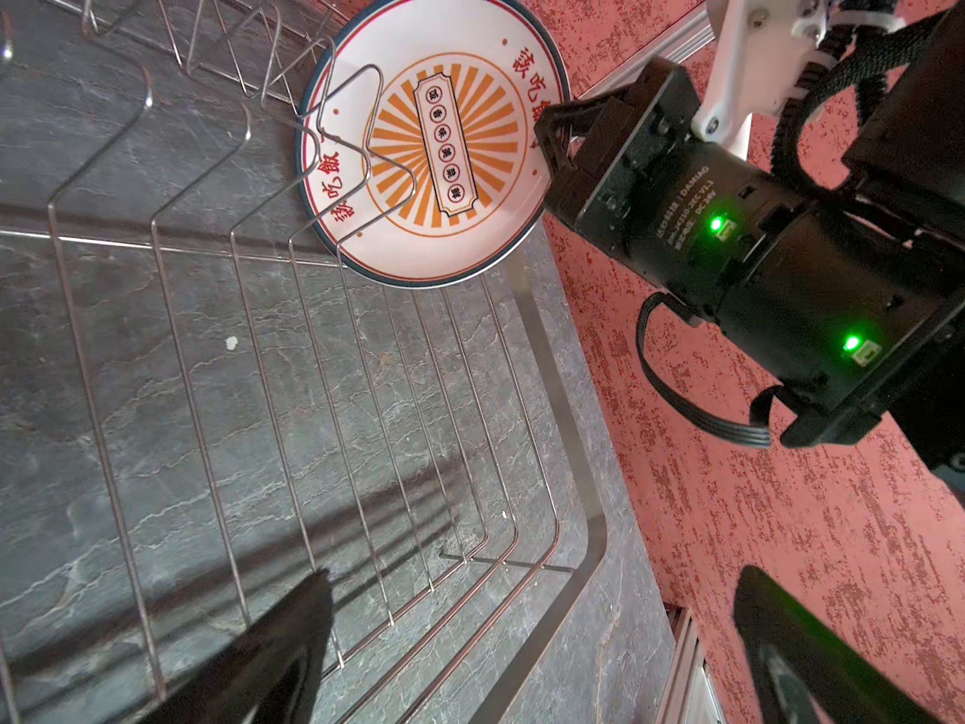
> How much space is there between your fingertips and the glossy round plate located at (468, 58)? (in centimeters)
27.6 centimeters, roughly.
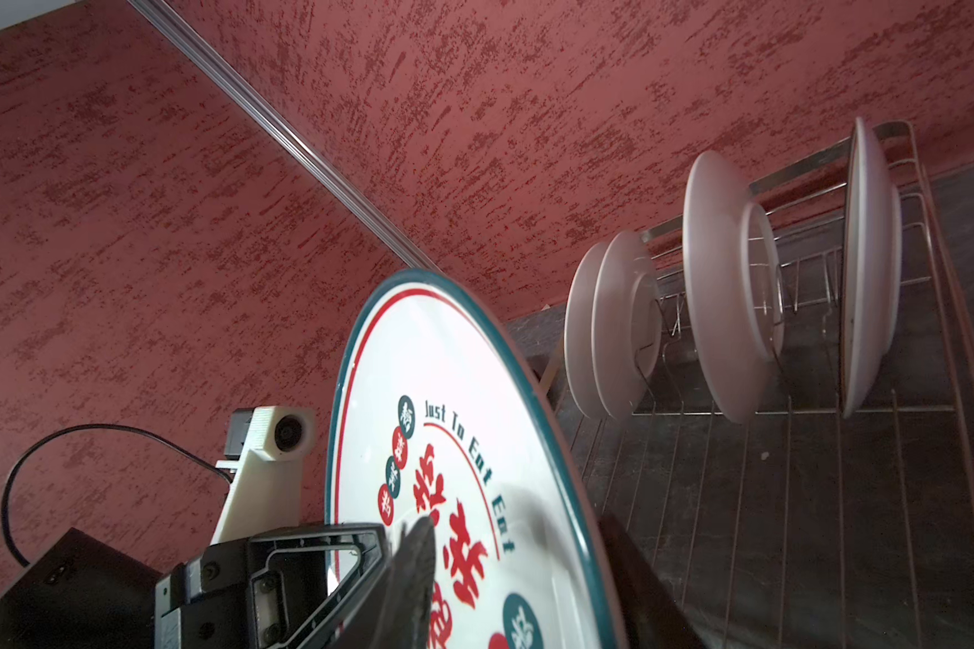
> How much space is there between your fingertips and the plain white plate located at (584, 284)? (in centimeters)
28.1 centimeters, roughly.
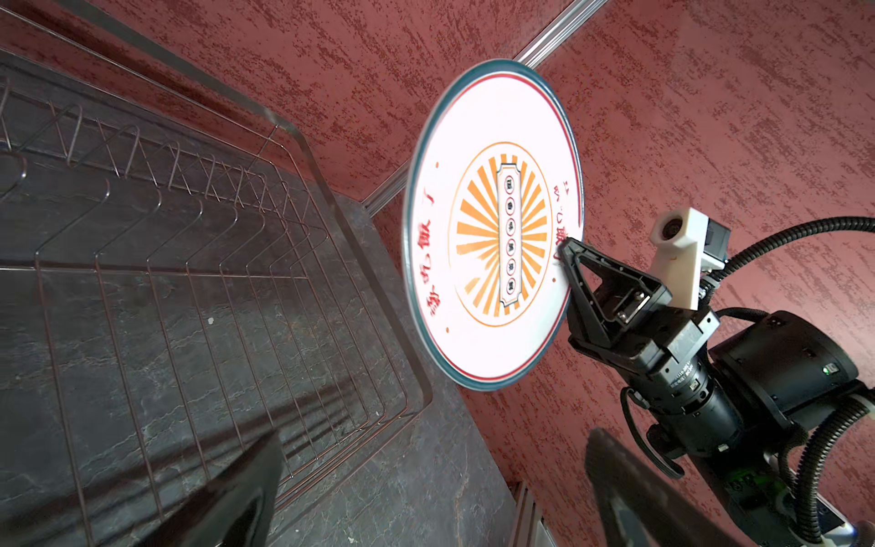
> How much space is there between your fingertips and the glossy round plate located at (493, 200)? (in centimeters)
13.4 centimeters, roughly.
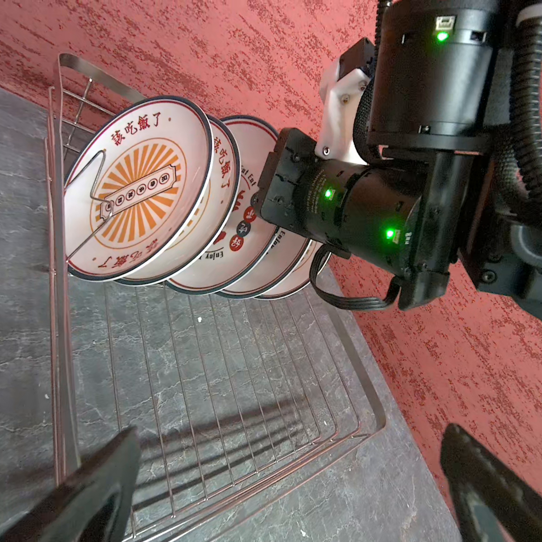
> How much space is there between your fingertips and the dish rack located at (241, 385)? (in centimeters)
29.7 centimeters, roughly.
